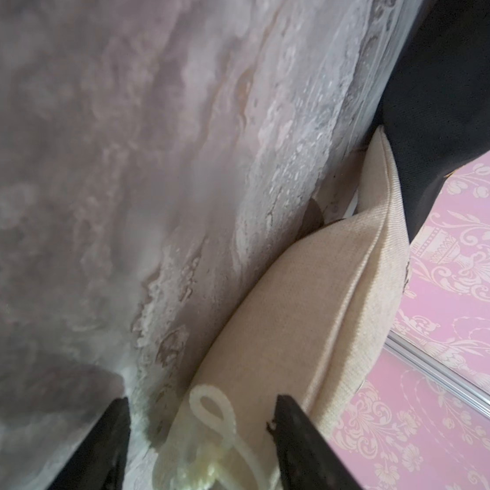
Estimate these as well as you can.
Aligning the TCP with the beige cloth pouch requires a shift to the right.
